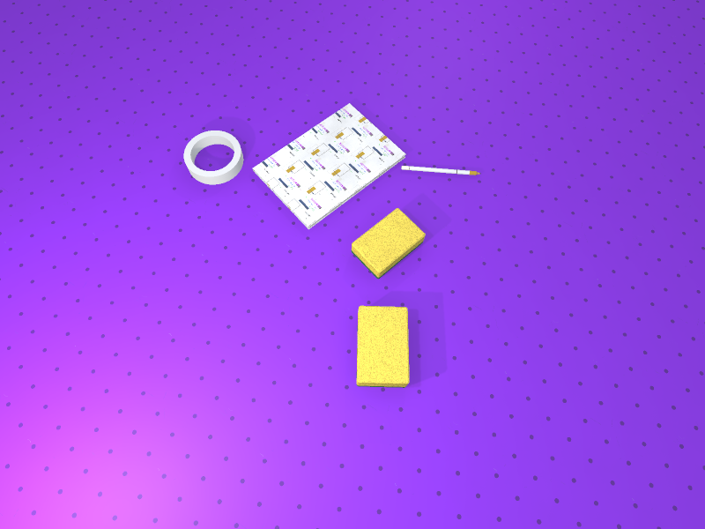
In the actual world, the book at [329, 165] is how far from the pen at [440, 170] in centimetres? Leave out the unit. 19.9
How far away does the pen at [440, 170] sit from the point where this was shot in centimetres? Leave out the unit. 86.1
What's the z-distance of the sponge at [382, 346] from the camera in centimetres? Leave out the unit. 69.9
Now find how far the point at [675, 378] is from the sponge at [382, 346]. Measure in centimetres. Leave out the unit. 44.7
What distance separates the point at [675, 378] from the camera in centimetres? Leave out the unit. 72.7
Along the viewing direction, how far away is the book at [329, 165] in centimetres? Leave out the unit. 85.7
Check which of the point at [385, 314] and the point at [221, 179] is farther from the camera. point at [221, 179]
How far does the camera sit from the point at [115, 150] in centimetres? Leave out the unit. 87.1
